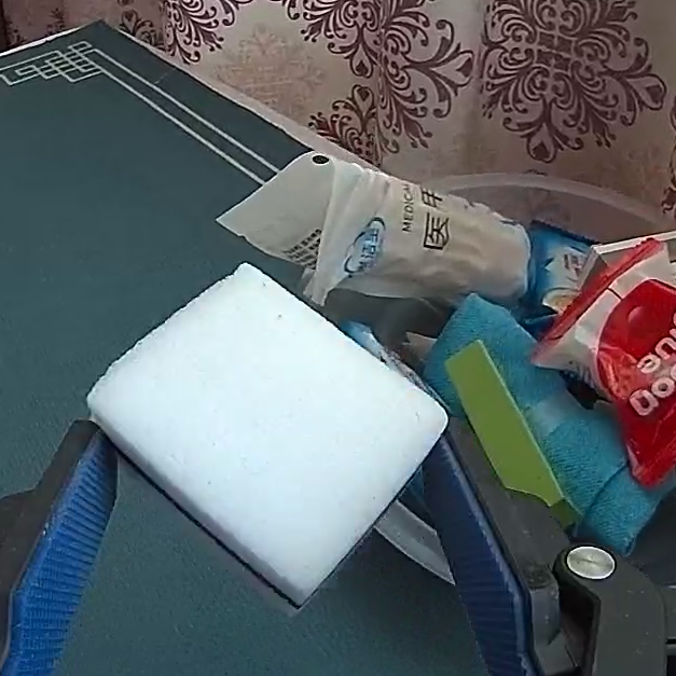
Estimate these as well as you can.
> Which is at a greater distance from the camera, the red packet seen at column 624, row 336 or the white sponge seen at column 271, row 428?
That's the red packet.
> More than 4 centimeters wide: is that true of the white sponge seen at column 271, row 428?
yes
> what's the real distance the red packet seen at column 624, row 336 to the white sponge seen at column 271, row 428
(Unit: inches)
I'd say 5.6 inches.
